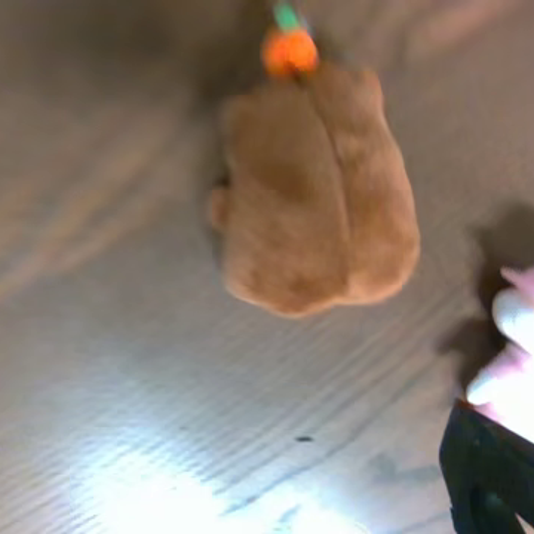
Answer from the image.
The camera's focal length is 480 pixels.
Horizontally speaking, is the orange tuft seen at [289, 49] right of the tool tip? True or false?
True
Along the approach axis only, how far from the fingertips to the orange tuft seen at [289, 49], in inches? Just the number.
6.1
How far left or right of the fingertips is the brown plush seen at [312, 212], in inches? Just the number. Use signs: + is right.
1.5
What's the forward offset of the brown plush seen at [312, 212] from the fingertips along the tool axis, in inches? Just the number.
3.8
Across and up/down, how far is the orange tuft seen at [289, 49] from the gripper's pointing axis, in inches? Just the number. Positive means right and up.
(1.4, 2.7)
